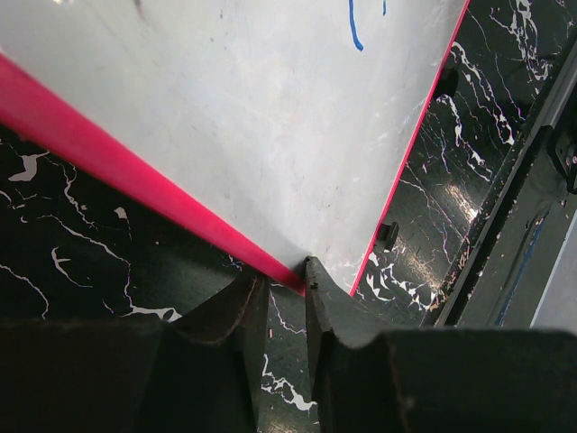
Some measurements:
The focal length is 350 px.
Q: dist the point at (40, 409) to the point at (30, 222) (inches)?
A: 7.2 in
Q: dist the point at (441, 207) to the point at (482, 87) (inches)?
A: 5.5 in
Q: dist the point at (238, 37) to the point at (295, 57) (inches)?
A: 1.0 in
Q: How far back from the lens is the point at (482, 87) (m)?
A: 0.360 m
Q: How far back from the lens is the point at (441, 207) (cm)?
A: 33.1 cm
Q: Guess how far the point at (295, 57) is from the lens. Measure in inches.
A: 3.8 in
